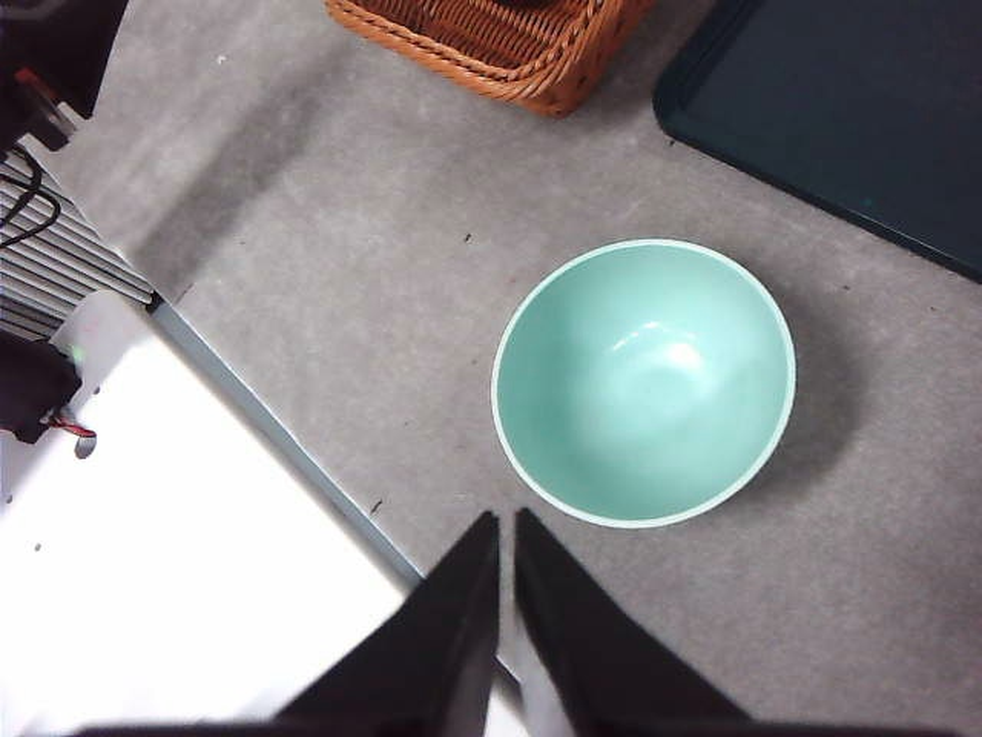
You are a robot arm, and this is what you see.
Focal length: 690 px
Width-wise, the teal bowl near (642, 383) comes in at 4.8 inches.
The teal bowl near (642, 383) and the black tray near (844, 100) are 6.6 inches apart.
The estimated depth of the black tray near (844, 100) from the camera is 13.1 inches.
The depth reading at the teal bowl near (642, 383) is 12.9 inches.
